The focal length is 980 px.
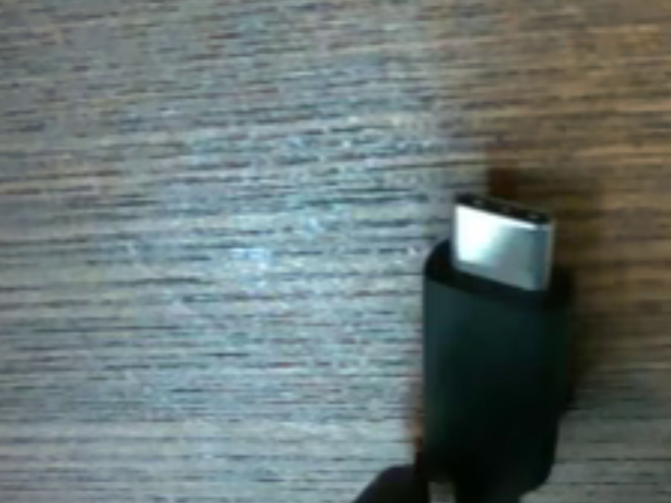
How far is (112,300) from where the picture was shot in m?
0.098

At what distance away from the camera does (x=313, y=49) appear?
0.246 feet

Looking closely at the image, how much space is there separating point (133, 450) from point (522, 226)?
5.5 cm

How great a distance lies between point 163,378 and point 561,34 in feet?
0.179

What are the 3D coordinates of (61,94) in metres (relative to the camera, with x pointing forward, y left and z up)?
(0.085, 0.022, 0.013)

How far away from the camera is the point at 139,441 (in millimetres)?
109

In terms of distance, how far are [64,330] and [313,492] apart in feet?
0.097

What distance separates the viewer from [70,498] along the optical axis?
0.119 m

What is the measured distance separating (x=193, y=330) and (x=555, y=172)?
0.039 m

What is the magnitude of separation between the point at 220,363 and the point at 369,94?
35 millimetres

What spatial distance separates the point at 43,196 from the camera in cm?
9.2

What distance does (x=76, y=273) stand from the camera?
0.318ft

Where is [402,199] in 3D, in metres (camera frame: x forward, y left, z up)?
(0.081, -0.006, 0.004)

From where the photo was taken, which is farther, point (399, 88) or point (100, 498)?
point (100, 498)

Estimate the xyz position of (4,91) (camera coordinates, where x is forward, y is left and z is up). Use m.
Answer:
(0.086, 0.026, 0.013)

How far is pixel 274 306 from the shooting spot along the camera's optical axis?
0.303 feet

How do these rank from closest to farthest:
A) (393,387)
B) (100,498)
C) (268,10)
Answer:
(268,10), (393,387), (100,498)

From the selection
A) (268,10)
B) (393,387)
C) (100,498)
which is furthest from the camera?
(100,498)

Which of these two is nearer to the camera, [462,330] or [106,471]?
[462,330]

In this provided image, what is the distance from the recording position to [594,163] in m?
0.074

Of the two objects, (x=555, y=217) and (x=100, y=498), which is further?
(x=100, y=498)

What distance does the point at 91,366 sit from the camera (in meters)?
0.104
